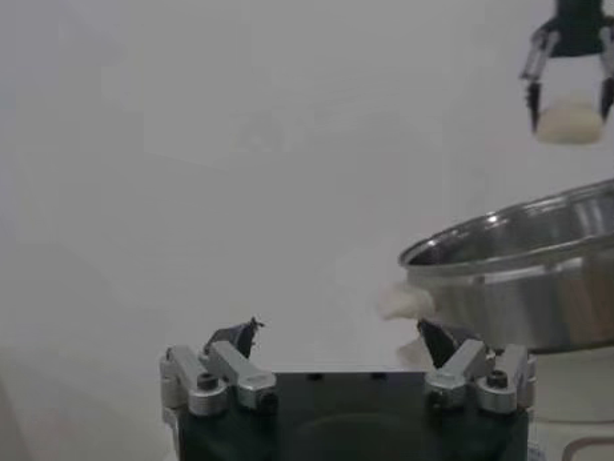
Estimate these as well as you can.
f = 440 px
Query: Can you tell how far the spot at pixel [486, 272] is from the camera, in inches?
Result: 12.0 inches
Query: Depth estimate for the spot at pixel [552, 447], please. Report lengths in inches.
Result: 11.9 inches
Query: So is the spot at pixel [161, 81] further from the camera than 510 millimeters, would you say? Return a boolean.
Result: true
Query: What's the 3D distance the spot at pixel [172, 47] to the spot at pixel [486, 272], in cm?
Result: 55.0 centimeters
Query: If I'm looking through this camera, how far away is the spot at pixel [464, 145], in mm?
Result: 688 millimeters
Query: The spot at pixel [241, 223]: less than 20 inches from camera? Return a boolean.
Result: false
